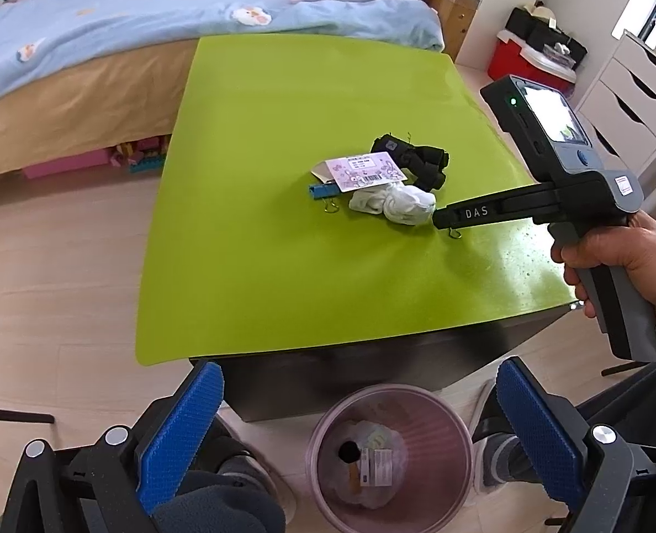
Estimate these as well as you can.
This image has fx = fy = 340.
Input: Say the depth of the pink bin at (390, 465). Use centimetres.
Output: 48.7 cm.
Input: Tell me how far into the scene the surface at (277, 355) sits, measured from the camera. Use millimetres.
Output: 235 mm.
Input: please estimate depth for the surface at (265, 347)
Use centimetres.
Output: 22.9 cm.
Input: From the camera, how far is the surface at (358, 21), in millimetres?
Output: 554 mm.
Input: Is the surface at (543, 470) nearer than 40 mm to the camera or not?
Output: No.
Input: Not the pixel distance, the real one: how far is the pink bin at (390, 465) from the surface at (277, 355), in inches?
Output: 15.4 in.
